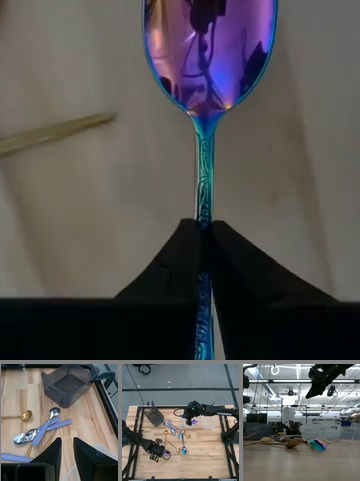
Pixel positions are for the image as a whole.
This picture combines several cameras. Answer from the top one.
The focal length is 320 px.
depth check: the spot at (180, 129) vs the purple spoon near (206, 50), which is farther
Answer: spot at (180, 129)
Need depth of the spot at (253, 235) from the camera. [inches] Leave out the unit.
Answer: 5.9
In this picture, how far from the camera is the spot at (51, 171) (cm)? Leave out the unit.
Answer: 15.3
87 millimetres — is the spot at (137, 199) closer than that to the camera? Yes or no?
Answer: No
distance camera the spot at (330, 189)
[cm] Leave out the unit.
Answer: 14.2
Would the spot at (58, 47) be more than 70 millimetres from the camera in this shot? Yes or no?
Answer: Yes
